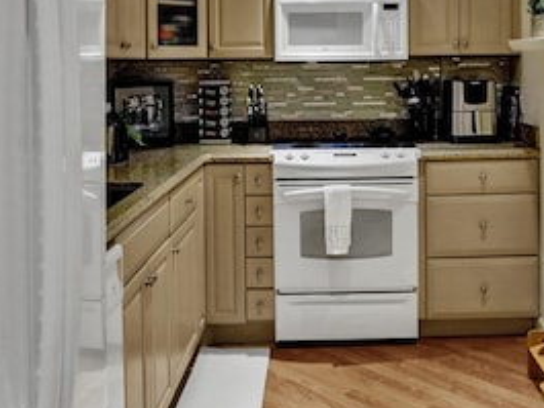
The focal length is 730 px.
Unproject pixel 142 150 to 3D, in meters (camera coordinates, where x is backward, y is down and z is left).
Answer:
(-3.71, -0.28, 0.63)

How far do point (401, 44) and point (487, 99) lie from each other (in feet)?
1.77

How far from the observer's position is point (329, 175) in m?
3.40

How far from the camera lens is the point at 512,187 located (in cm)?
342

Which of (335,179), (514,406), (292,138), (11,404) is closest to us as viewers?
(11,404)

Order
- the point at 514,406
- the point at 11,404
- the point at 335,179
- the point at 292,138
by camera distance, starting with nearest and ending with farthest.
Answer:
the point at 11,404, the point at 514,406, the point at 335,179, the point at 292,138

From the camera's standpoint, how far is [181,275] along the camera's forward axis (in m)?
2.98

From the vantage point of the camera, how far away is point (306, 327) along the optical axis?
3.53 metres

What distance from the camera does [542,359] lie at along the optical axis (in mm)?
2992

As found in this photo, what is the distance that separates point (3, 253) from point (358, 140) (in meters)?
3.33

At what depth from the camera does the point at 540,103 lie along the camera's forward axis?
3340 mm

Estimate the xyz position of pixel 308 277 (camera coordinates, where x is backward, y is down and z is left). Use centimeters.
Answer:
(-350, 33, -18)

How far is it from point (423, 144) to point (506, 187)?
523 millimetres

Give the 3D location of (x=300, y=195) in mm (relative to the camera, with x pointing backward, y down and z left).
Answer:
(-3426, -46, -141)

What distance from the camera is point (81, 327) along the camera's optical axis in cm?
97

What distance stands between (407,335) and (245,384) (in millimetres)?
817

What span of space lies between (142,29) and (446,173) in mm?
1617

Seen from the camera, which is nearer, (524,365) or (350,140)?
(524,365)

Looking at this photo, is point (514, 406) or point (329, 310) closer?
point (514, 406)

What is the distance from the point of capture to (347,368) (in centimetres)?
332

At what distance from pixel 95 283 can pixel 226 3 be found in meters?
2.91

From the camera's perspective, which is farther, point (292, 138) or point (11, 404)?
point (292, 138)

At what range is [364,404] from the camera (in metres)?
2.95
